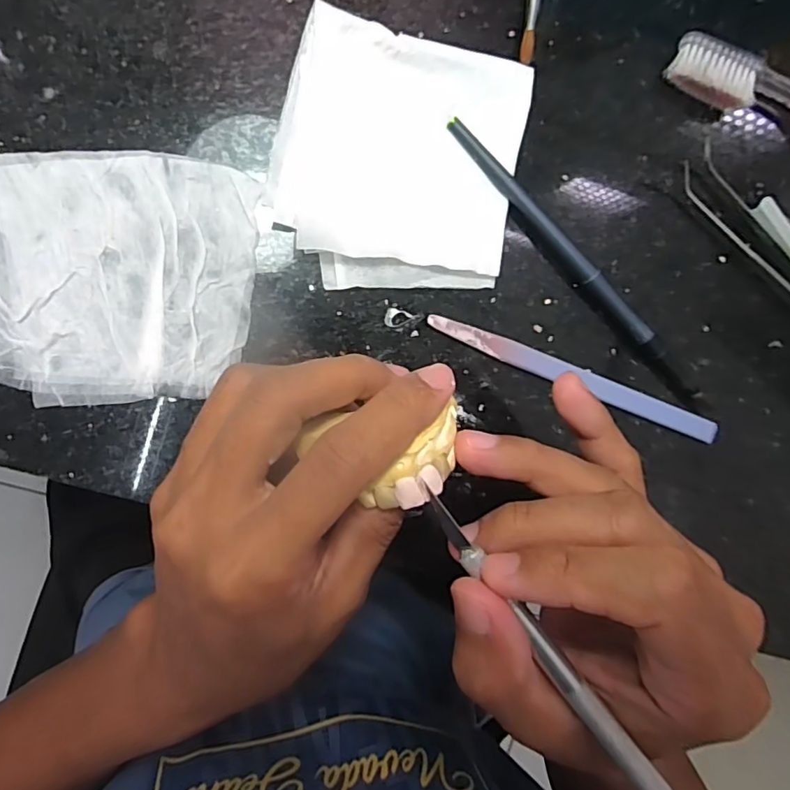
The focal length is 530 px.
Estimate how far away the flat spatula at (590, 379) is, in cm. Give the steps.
Endpoints: (427, 319), (716, 434)
True size ~ 13.1 cm
Size in the image = sqrt((716 - 427)**2 + (434 - 319)**2) = 311 px
Distance from the camera = focal length * true size / size in the image = 530 * 13.1 / 311 = 22.3 cm
